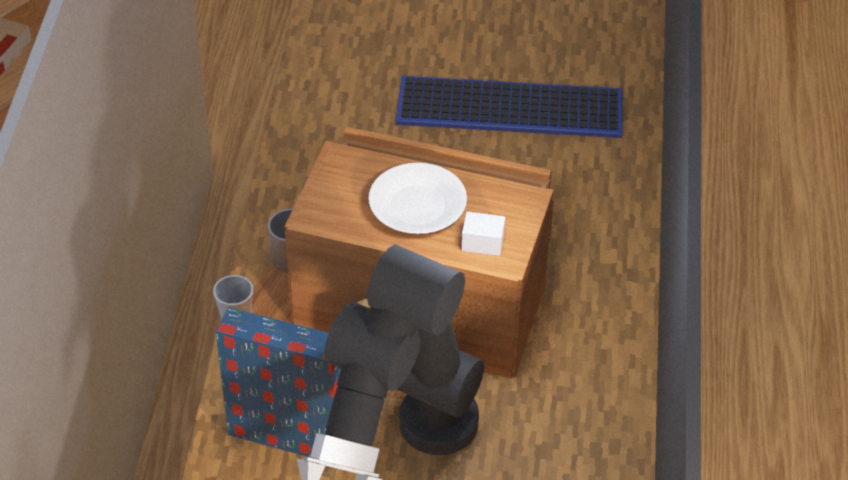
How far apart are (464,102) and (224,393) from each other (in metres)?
0.887

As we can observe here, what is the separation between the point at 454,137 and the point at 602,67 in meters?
0.359

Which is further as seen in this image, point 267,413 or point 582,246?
point 582,246

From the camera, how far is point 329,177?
3.006m

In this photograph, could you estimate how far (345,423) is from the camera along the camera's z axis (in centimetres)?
261.6

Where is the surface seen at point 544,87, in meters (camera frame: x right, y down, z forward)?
(0.235, -0.298, 3.504)

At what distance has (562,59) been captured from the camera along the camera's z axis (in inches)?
141.16

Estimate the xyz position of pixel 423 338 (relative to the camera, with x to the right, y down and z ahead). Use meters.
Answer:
(-0.001, 0.147, 2.670)

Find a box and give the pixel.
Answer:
(274, 381)

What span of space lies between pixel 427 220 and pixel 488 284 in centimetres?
15.3

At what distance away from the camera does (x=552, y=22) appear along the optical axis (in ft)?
12.014

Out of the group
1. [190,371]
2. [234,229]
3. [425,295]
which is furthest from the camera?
[234,229]

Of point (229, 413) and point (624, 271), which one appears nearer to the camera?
point (229, 413)

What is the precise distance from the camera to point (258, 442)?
9.639 ft

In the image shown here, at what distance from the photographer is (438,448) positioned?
2.909 metres

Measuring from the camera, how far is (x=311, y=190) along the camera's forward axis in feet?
9.794

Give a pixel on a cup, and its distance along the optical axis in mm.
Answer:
(233, 294), 3101 mm

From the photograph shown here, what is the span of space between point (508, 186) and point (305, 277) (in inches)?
14.65

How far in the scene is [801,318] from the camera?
4052 millimetres
